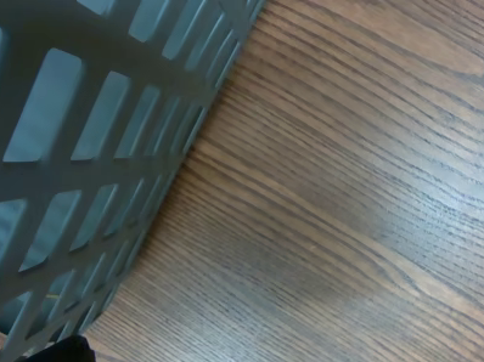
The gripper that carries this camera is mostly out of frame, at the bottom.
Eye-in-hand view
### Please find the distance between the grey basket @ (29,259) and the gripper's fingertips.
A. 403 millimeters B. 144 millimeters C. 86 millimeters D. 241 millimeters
C

